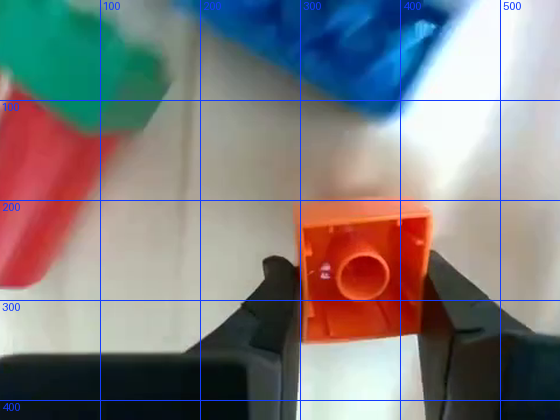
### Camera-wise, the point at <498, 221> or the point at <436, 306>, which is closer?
The point at <436, 306>

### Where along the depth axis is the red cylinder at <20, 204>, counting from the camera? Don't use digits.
Eleven centimetres

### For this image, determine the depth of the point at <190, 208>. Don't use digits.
Thirteen centimetres

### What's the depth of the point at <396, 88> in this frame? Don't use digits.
Ten centimetres

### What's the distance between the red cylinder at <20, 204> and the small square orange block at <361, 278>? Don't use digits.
Ten centimetres

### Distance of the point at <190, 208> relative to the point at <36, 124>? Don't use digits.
Five centimetres

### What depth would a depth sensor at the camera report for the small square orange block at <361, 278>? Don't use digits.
Nine centimetres

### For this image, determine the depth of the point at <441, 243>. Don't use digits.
Thirteen centimetres

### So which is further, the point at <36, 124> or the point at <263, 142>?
The point at <263, 142>

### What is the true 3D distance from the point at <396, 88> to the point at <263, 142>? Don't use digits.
Five centimetres

